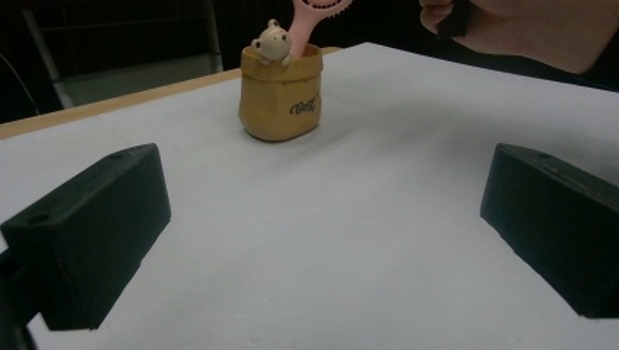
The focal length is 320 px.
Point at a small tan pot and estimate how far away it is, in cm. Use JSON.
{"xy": [281, 107], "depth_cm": 28.7}
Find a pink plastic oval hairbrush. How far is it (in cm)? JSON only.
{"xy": [310, 13], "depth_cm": 26.9}
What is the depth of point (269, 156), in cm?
28.9
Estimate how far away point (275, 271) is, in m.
0.18
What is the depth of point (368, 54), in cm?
59.8
